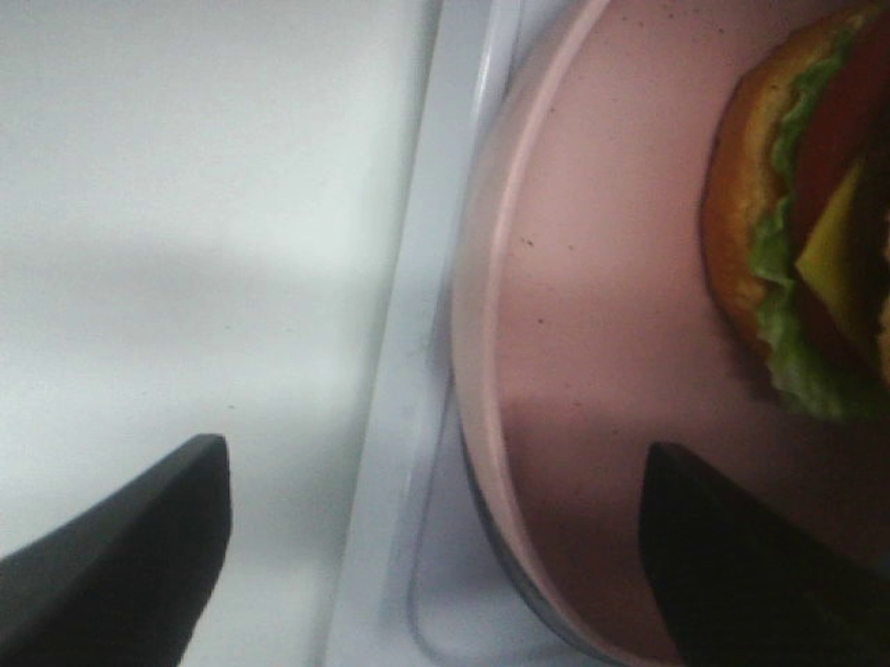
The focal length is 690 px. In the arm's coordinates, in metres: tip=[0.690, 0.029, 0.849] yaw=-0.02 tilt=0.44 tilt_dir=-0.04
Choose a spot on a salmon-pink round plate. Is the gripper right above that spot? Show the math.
Salmon-pink round plate: pixel (598, 353)
Where the gripper would land: (285, 292)
Gap right in the image: about 0.069 m
Gap up in the image: about -0.007 m
Image right, in the arm's axes = (cos(yaw), sin(yaw)) = (cos(-0.02), sin(-0.02)) = (1.000, -0.020)
Image up, in the arm's axes = (-sin(yaw), cos(yaw)) = (0.020, 1.000)
Move = gap right * image right + gap up * image up = 0.069 * (1.000, -0.020) + (-0.007) * (0.020, 1.000) = (0.069, -0.008) m
New position = tip + move = (0.690, 0.029) + (0.069, -0.008) = (0.759, 0.021) m
Length of the move = sqrt(0.069^2 + (-0.008)^2) = 0.069 m
Lined up (within 0.02 m)? 0.069 >= 0.02, so no
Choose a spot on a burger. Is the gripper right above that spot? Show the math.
Burger: pixel (796, 204)
Where the gripper would land: (285, 292)
Gap right in the image: about 0.103 m
Gap up in the image: about 0.037 m
Image right, in the arm's axes = (cos(yaw), sin(yaw)) = (cos(-0.02), sin(-0.02)) = (1.000, -0.020)
Image up, in the arm's axes = (-sin(yaw), cos(yaw)) = (0.020, 1.000)
Move = gap right * image right + gap up * image up = 0.103 * (1.000, -0.020) + 0.037 * (0.020, 1.000) = (0.104, 0.035) m
New position = tip + move = (0.690, 0.029) + (0.104, 0.035) = (0.794, 0.064) m
Length of the move = sqrt(0.104^2 + 0.035^2) = 0.110 m
Lined up (within 0.02 m)? 0.110 >= 0.02, so no
